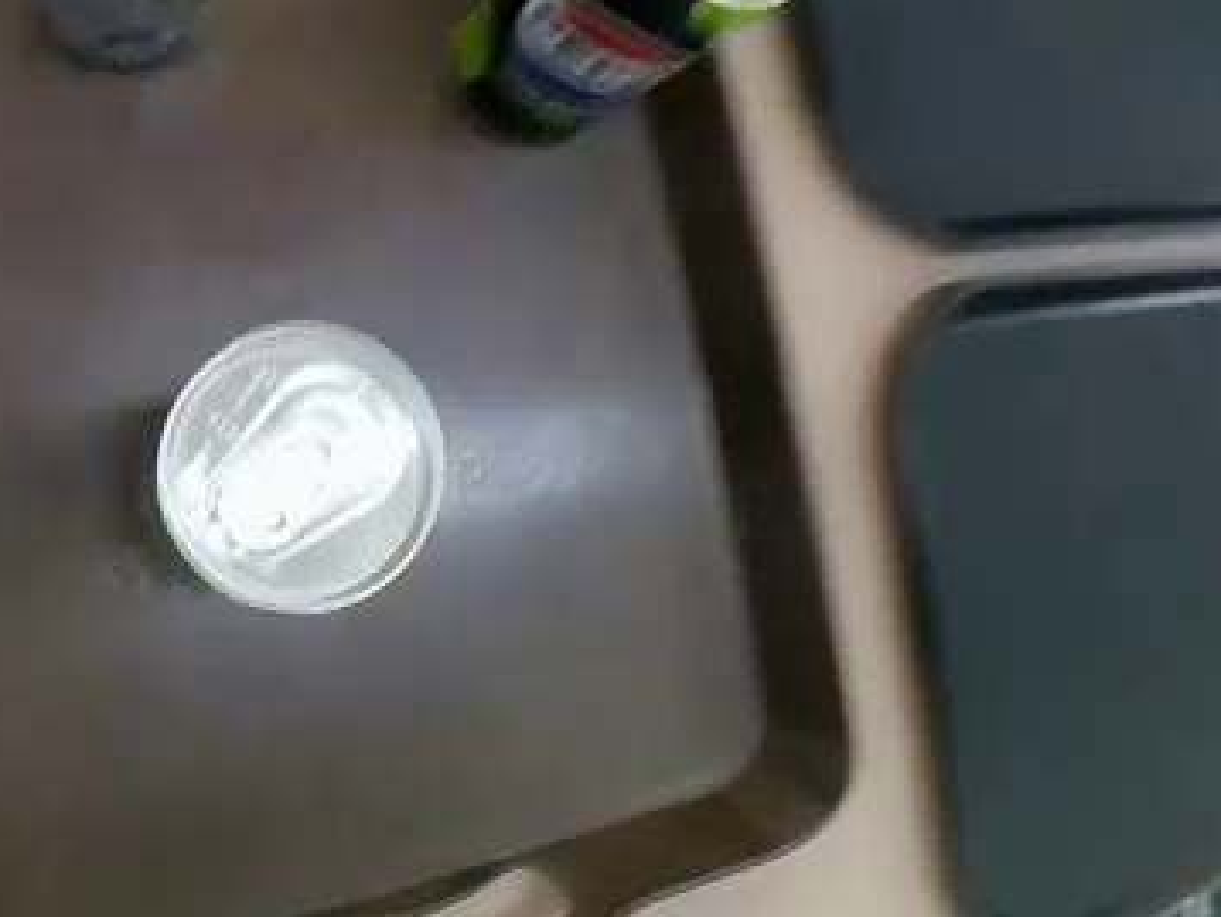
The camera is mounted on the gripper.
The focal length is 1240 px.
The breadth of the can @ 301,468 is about 54 millimeters.
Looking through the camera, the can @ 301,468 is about 220 millimeters away.
